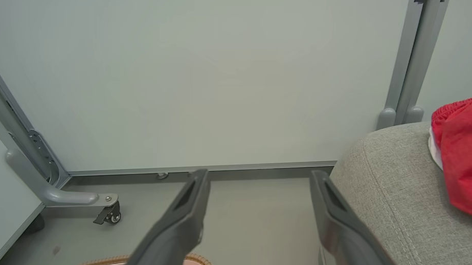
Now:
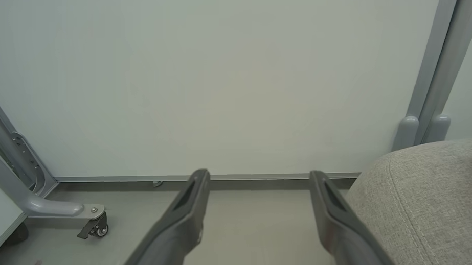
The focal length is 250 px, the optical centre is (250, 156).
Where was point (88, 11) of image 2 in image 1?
[106, 20]
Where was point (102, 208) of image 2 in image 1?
[115, 197]
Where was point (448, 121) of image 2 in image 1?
[422, 112]
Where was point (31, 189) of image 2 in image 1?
[47, 181]
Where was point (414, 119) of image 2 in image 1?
[392, 111]
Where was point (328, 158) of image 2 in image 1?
[318, 147]
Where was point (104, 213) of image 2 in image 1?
[117, 202]
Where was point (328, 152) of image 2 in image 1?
[318, 142]
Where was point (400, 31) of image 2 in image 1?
[375, 35]
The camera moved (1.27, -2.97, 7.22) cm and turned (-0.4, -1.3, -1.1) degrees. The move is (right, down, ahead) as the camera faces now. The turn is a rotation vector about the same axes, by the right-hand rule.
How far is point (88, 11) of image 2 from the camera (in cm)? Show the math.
In image 1: (106, 20)
Lens distortion: too large to triangulate
Depth by eye ≈ 44.0 cm
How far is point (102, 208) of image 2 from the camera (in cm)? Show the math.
In image 1: (115, 197)
Lens distortion: small
Without the rotation = (115, 197) rotated by (0.4, 1.3, 1.1) degrees = (122, 192)
Disparity in x = 122 − 102 = 20 px
Pixels from centre = 122 − 250 = -128 px
Depth = (focal length × move right − pixels from centre × move ahead) / disparity = (250 × 1.27 − (-128) × 7.22) / 20 = (317.5 − (-924.16)) / 20 = 1241.66 / 20 = 62.1 cm
